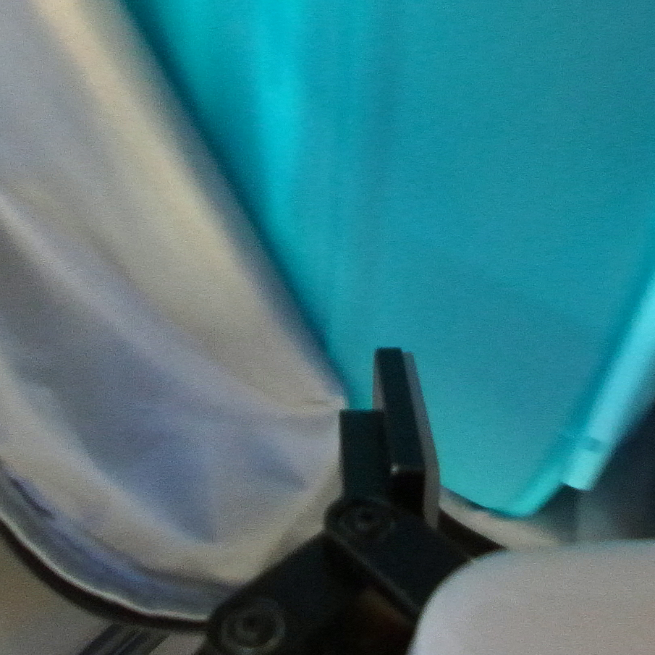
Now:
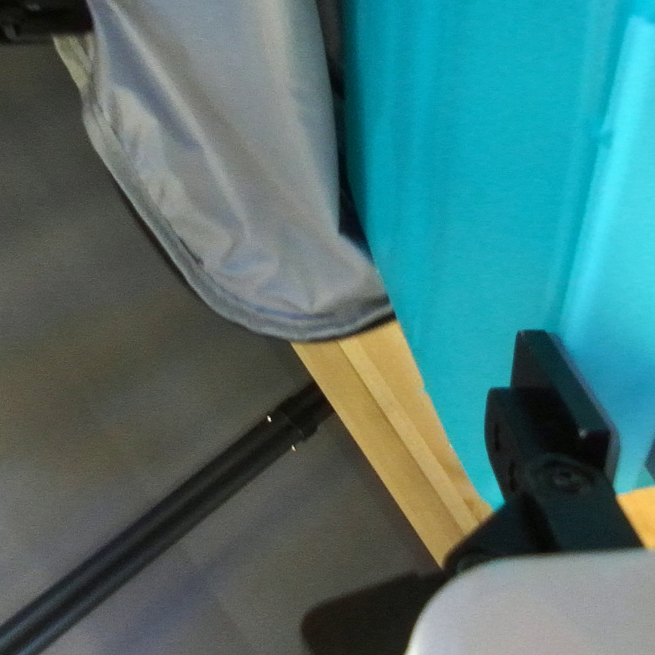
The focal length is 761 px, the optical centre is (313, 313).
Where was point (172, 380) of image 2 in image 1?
hidden
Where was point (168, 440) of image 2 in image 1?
hidden
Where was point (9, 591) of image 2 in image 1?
out of view
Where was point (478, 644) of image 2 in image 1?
on the gripper
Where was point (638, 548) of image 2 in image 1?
on the gripper
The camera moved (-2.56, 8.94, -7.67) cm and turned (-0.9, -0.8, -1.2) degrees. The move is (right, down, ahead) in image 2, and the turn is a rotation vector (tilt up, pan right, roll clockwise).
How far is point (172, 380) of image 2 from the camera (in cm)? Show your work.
Same point in image 1: hidden, so can't triangulate
Depth by eye ≈ 79.9 cm
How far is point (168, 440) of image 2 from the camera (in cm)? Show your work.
Same point in image 1: hidden, so can't triangulate
Depth by eye ≈ 78.2 cm
